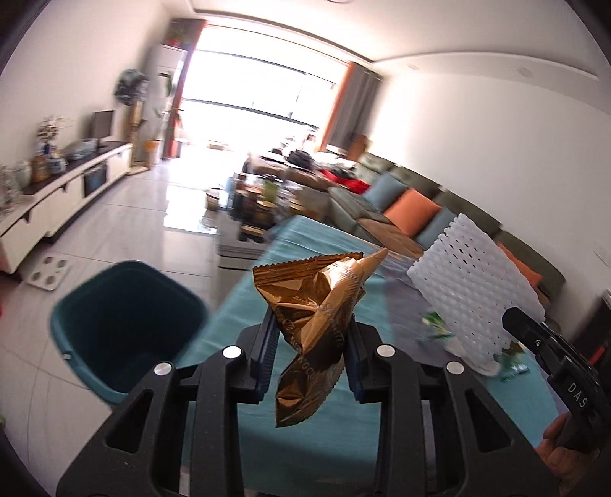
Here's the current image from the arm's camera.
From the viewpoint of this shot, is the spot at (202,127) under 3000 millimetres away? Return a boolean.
false
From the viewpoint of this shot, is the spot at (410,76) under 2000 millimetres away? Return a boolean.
false
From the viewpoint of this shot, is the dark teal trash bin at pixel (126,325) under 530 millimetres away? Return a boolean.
true
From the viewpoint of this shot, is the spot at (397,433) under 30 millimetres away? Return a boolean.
false
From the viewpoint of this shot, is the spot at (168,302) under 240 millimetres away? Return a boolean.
false
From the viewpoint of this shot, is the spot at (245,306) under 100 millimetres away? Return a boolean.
false
